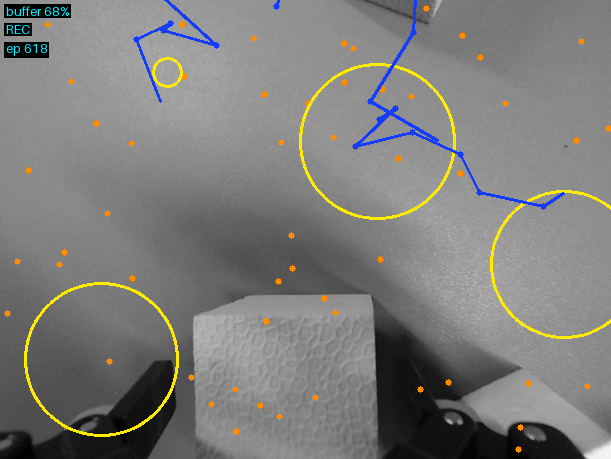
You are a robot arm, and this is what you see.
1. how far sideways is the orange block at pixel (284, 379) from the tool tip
right: 0.3 cm
